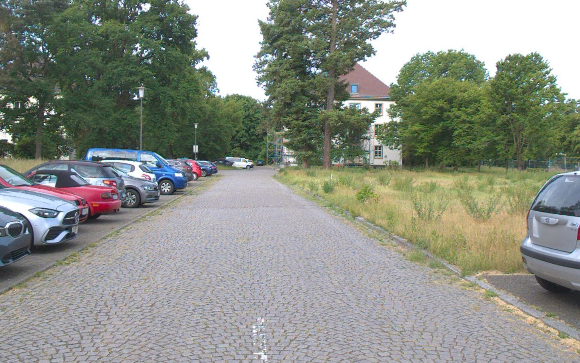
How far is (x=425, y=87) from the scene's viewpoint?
7591 cm

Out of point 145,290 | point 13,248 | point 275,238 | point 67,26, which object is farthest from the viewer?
point 67,26

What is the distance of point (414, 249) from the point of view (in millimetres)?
11528

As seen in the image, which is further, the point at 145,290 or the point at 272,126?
the point at 272,126

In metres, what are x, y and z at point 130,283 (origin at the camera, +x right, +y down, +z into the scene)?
(-1.99, 1.21, 7.65)

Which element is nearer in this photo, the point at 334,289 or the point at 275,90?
the point at 334,289

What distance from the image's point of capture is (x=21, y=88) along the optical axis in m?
52.4

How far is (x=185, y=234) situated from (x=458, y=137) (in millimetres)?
60310

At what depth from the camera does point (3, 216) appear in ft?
26.6

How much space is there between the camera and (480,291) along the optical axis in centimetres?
780

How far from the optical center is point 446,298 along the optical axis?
730cm

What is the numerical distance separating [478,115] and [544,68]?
7.44 m

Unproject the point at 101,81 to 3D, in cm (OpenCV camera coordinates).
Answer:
(-2290, -1155, 7391)

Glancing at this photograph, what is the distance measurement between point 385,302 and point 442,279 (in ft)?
6.74

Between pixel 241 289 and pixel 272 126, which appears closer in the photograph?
pixel 241 289

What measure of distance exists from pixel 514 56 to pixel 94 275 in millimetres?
57750

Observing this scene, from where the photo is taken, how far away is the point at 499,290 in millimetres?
7799

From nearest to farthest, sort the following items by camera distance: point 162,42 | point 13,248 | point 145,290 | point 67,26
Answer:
1. point 145,290
2. point 13,248
3. point 67,26
4. point 162,42

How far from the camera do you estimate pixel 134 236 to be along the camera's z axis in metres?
12.6

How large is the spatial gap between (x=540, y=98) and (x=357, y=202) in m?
43.4

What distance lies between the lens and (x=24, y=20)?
50.3m

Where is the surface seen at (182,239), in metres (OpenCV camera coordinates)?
(-2.07, 1.06, 11.90)

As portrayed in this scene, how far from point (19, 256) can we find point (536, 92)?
57.5m
